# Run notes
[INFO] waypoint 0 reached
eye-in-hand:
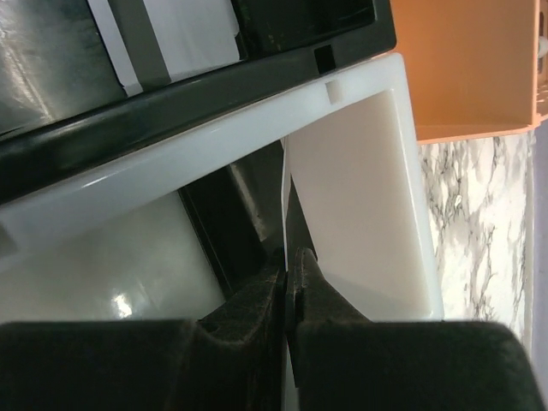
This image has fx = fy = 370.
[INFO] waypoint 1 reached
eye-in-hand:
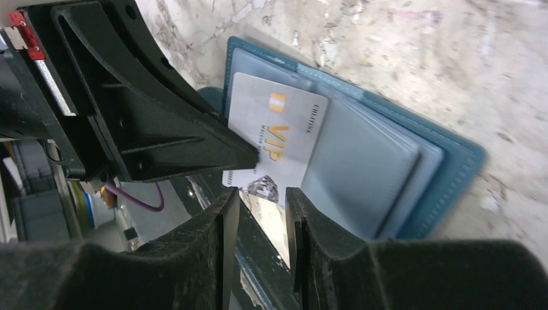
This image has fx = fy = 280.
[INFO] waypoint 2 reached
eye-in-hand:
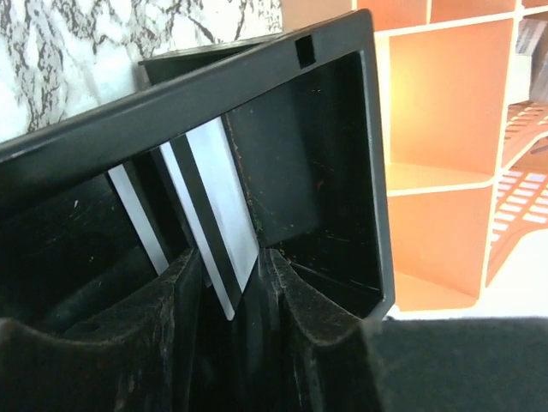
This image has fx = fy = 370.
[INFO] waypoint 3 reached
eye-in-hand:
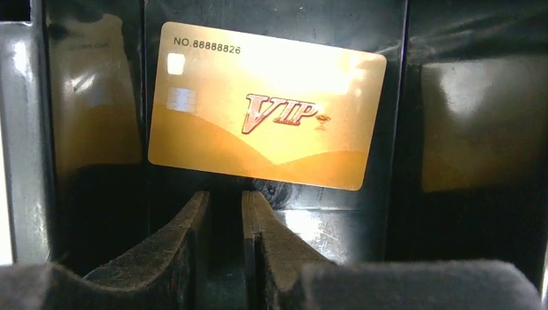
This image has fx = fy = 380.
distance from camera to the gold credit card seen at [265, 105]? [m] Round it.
About 0.15m

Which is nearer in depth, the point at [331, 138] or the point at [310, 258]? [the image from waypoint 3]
The point at [310, 258]

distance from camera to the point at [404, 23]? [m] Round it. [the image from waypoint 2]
About 0.18m

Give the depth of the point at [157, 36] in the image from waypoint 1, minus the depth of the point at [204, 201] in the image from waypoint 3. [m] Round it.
0.19m

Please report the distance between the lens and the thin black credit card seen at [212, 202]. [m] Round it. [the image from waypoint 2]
About 0.17m

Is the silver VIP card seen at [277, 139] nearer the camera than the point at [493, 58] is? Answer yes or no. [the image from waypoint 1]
No

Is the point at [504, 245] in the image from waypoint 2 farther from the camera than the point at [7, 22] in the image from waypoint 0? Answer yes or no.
Yes

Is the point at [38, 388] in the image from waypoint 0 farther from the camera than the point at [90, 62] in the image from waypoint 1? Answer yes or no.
No

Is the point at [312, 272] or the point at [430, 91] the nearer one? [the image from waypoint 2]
The point at [312, 272]

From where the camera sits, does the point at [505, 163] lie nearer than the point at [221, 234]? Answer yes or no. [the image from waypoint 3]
Yes

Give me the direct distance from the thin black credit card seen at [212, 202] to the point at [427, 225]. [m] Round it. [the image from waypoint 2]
About 0.15m

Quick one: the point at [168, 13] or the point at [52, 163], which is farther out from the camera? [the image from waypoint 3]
The point at [168, 13]

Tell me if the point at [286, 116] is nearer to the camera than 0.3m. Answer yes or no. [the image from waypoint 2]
Yes

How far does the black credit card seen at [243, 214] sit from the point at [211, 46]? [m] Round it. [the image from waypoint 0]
About 0.08m

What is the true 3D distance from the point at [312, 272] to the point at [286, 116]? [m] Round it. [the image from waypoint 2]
About 0.08m

